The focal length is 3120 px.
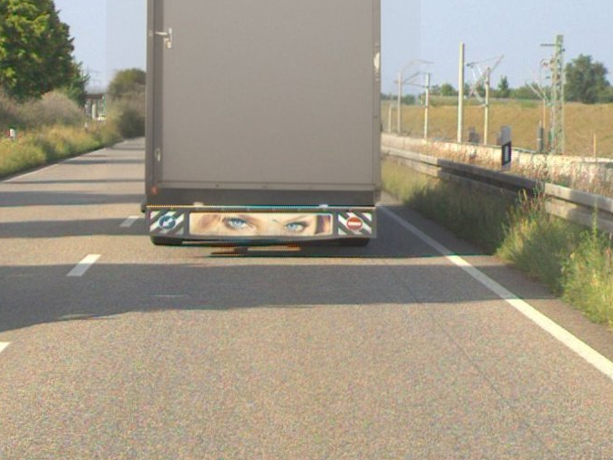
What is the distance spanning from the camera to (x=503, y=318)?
897 inches

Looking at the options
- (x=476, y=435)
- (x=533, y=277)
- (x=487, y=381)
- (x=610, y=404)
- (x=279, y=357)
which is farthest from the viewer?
(x=533, y=277)

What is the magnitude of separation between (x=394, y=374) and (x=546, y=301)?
22.2 feet

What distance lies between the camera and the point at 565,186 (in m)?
33.0

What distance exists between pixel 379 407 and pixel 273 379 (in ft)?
5.51

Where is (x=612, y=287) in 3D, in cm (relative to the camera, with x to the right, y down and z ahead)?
(238, 44, 2427)

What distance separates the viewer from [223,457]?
45.2ft

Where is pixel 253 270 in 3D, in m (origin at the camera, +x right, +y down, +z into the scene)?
(-0.48, 0.38, 28.75)

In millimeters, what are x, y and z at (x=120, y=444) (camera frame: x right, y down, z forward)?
(-852, 974, 14331)

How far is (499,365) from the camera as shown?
61.5ft

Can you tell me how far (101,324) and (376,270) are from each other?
7531mm

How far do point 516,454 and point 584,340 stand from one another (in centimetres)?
671

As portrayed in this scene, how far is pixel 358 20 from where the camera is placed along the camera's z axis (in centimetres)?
3044

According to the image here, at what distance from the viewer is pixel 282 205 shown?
36910 millimetres

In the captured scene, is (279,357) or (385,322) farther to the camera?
(385,322)

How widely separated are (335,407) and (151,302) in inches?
328

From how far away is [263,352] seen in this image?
19.4m

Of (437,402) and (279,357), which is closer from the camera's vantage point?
(437,402)

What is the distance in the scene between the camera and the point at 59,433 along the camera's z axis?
14.6 m

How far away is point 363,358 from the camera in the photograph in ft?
62.5

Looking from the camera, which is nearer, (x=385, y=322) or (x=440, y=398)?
(x=440, y=398)

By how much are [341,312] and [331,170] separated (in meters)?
13.7

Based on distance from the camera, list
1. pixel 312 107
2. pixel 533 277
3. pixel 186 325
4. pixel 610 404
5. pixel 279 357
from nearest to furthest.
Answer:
pixel 610 404
pixel 279 357
pixel 186 325
pixel 533 277
pixel 312 107
